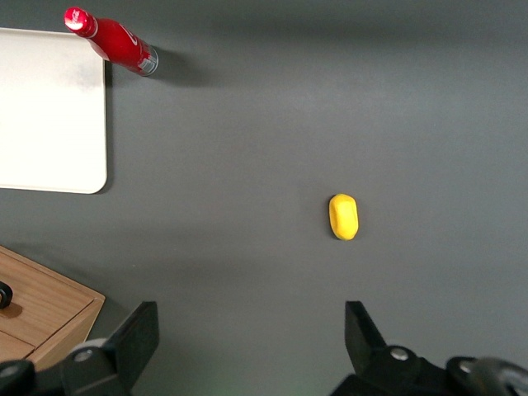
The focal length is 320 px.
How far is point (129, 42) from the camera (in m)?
0.434
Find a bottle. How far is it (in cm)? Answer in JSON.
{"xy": [110, 39], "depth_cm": 40.3}
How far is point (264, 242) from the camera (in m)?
0.588
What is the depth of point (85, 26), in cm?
35.9
